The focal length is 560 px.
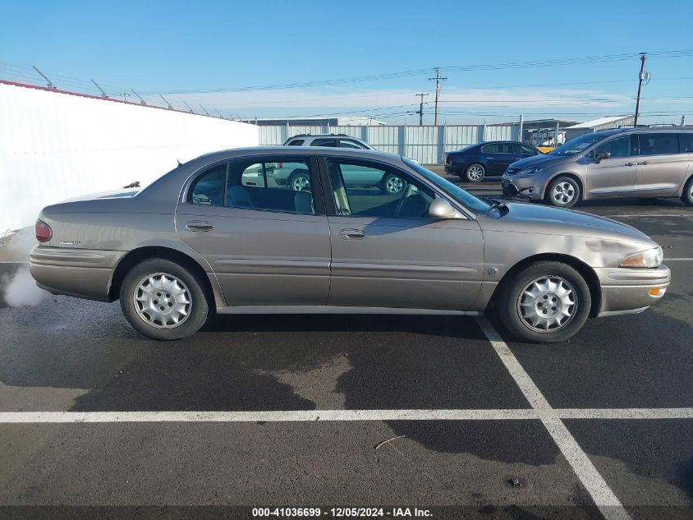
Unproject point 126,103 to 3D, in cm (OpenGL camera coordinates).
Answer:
(-582, 414, -1482)

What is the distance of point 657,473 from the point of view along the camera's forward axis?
9.30 feet

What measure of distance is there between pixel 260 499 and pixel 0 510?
3.89 ft

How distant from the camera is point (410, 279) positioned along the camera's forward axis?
14.3 ft

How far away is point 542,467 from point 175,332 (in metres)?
2.94

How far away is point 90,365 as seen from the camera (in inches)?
164

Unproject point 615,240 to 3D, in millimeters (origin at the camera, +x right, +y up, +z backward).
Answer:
(2115, 155, -4416)

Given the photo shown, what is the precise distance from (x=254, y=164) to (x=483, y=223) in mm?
1887

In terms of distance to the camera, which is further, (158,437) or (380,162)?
(380,162)

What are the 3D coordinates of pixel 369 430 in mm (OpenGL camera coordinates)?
(132, -991, -3274)

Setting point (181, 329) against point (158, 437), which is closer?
point (158, 437)

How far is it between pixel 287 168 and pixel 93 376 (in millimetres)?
2162

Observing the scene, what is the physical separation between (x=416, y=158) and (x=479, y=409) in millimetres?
32886

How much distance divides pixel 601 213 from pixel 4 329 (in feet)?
35.5

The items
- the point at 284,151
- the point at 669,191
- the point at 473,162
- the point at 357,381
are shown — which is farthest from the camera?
the point at 473,162

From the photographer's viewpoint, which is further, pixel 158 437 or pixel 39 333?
pixel 39 333

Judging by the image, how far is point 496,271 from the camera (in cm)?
436

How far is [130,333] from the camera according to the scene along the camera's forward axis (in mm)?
4807

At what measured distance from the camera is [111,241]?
4.43 metres

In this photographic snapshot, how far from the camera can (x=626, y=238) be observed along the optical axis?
445 centimetres

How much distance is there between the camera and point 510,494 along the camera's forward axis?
8.86 feet

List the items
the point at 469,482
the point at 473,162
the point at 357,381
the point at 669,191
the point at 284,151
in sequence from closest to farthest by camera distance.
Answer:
1. the point at 469,482
2. the point at 357,381
3. the point at 284,151
4. the point at 669,191
5. the point at 473,162

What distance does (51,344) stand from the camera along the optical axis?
15.0 feet
